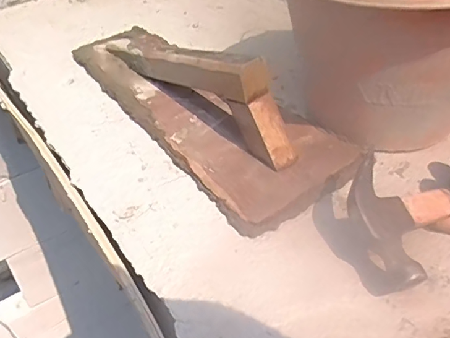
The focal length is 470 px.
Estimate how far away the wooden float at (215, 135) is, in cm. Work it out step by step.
Endpoints: (134, 26), (307, 207)
Physical span ≈ 27.4 cm
Apparent span = √((307 - 134)² + (207 - 26)²) = 250 px
Depth = focal length × physical span / apparent span = 470 × 27.4 / 250 = 51.5 cm
